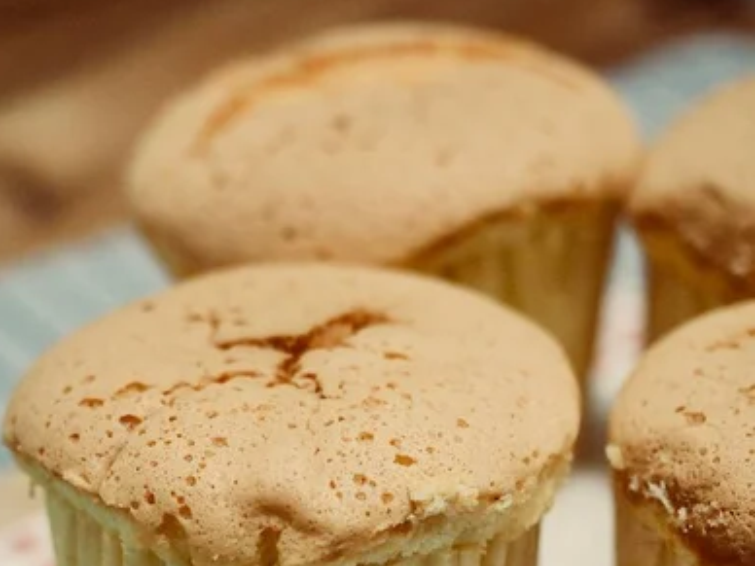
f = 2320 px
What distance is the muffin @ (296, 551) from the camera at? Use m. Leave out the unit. 0.277
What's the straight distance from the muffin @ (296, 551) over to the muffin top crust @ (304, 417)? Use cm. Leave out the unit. 1.9
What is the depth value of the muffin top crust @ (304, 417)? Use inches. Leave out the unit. 11.3
